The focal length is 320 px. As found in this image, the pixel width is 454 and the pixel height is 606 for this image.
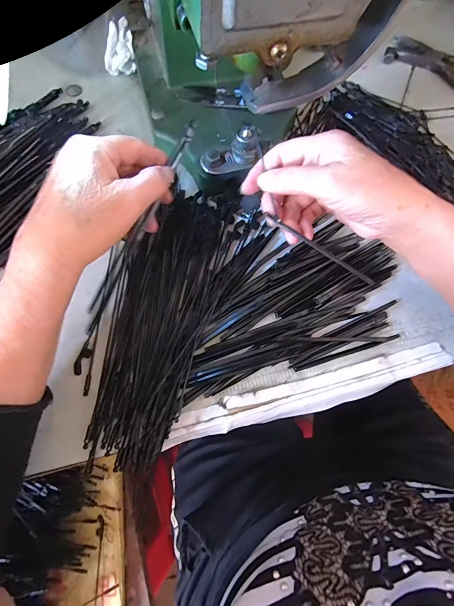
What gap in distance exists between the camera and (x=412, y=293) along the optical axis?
0.978 feet

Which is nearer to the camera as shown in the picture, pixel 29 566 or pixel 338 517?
pixel 338 517

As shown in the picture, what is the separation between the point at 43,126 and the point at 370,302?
352 mm

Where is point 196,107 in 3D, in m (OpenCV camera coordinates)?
(-0.031, -0.197, 0.326)

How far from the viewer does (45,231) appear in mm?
186

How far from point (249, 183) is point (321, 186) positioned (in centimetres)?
6.1

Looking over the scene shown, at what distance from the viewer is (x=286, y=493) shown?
377mm

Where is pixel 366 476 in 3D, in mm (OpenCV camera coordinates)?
(162, 203, 377)

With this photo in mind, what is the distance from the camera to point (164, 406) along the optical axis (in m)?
0.245

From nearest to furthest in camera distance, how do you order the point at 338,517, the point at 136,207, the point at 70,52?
the point at 136,207
the point at 338,517
the point at 70,52

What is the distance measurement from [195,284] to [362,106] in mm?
284

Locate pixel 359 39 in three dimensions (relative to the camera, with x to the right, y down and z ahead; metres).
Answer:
(0.090, -0.178, 0.219)

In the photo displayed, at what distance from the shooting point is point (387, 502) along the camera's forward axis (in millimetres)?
243

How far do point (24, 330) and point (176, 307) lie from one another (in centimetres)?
11.7

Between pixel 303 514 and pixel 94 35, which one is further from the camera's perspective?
pixel 94 35

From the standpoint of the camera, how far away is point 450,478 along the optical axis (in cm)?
36.4

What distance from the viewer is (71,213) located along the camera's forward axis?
0.623 ft

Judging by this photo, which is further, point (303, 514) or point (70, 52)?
point (70, 52)

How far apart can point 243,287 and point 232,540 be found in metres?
0.249

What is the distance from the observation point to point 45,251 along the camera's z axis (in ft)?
0.610

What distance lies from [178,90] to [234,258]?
188 mm

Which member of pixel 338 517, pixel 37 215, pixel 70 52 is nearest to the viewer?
pixel 37 215

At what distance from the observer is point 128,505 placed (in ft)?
1.395
